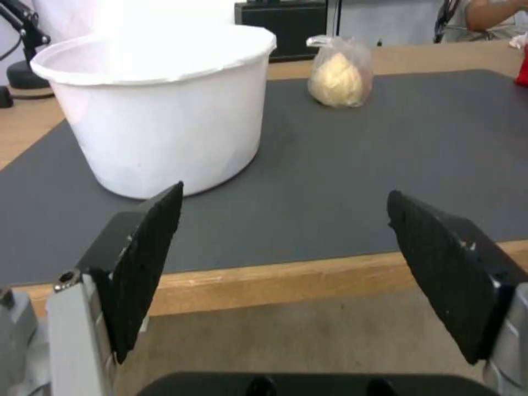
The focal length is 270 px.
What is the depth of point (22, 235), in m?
0.22
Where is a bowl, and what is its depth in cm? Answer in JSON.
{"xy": [159, 110], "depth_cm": 19.4}
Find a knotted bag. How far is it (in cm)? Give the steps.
Location: (338, 76)
Edges: (311, 72), (372, 70)
Span in the image = √((372 - 311)² + (72 - 70)²) = 61 px
Actual span ≈ 9.1 cm
Distance = focal length · actual span / span in the image = 270 · 9.1 / 61 = 40.3 cm
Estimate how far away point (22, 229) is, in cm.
22.9
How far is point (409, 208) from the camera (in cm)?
10.6
